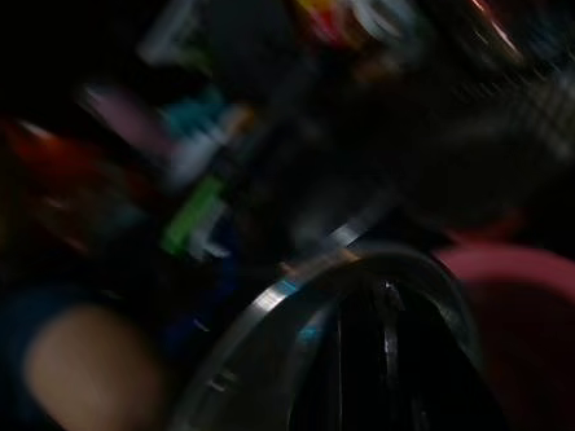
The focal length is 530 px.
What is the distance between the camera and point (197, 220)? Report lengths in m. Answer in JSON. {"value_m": 0.631}
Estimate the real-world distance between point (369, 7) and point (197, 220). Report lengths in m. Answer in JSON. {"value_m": 0.308}
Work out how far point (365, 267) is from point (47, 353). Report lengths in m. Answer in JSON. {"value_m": 0.456}
